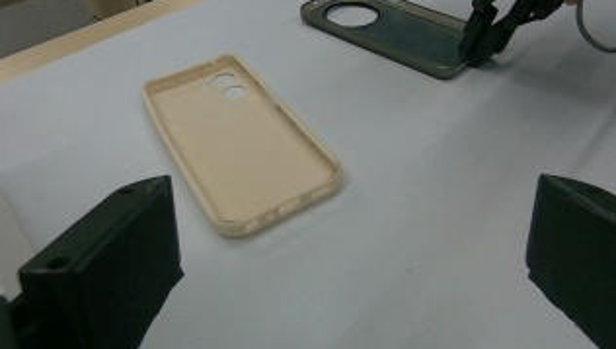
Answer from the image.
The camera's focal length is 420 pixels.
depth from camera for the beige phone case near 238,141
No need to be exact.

283 millimeters.

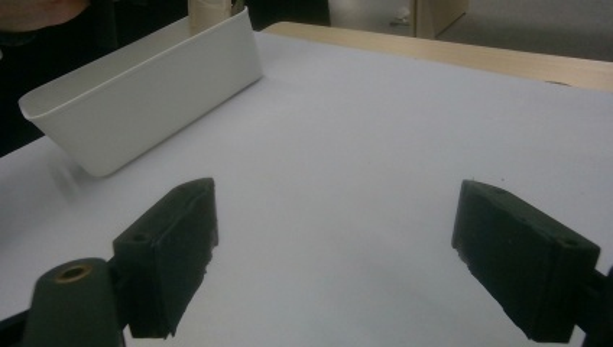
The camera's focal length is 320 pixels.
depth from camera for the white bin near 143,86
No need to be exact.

350 millimeters.

